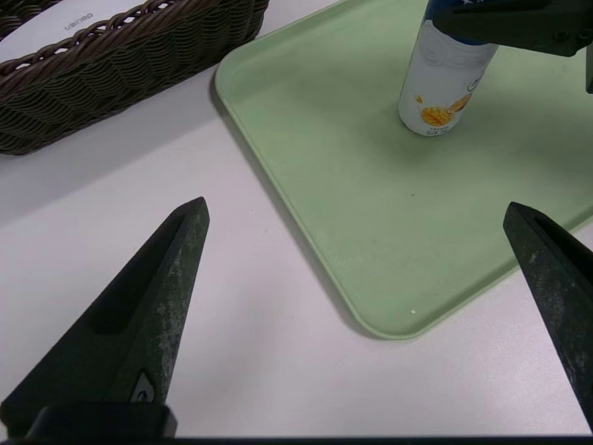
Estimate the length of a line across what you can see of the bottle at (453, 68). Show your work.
True span ≈ 4.7 cm
Endpoints: (411, 54), (481, 78)
Span in the image = √((481 − 411)² + (78 − 54)²) = 74 px
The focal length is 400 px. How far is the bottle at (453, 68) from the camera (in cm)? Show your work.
Distance from the camera = focal length × true span ÷ span in the image = 400 × 4.7 ÷ 74 = 25.4 cm
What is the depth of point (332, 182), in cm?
31.0
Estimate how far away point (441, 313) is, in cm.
27.8
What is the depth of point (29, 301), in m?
0.281
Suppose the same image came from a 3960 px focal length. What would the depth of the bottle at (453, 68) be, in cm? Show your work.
Distance from the camera = focal length × true span ÷ span in the image = 3960 × 4.7 ÷ 74 = 251.5 cm
